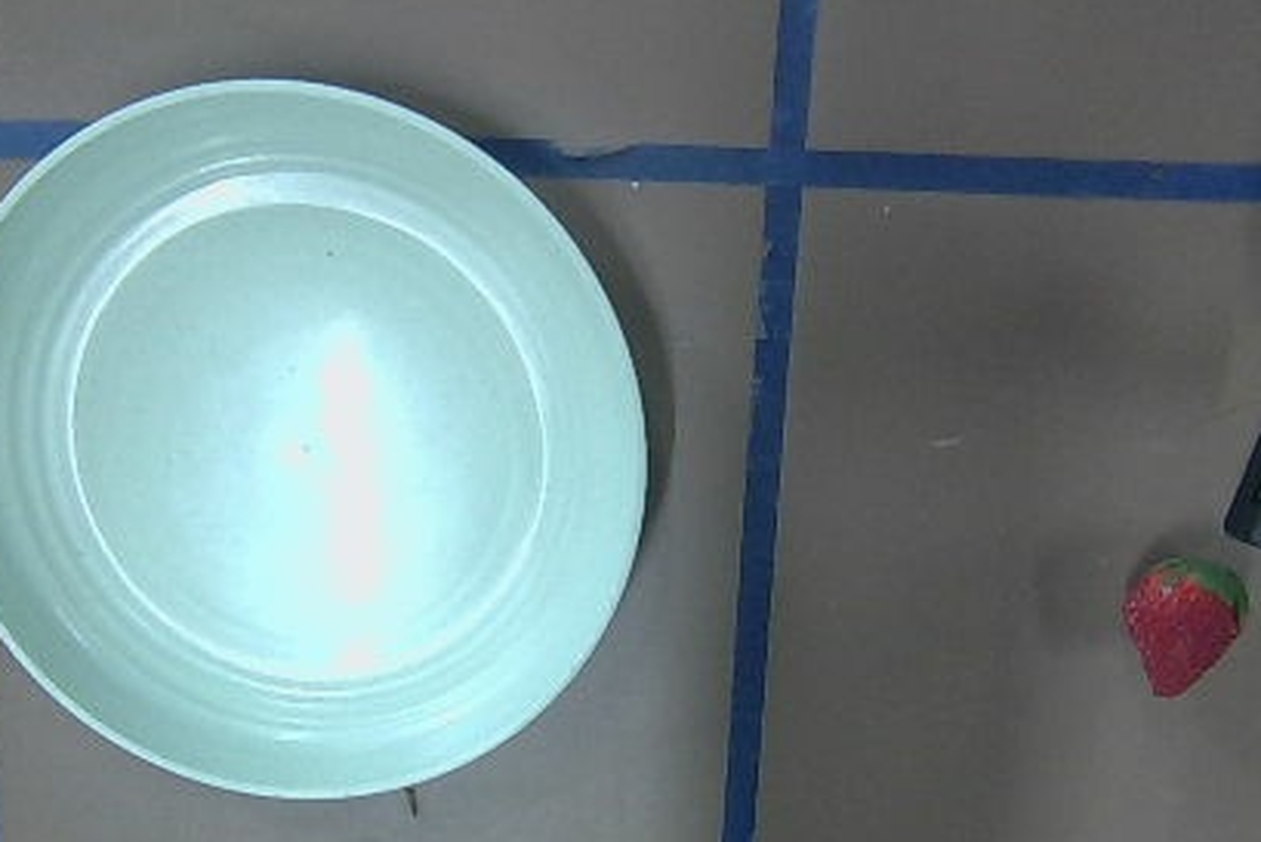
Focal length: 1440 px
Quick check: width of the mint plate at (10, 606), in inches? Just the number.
7.8

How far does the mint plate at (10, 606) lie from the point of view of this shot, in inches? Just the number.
16.2

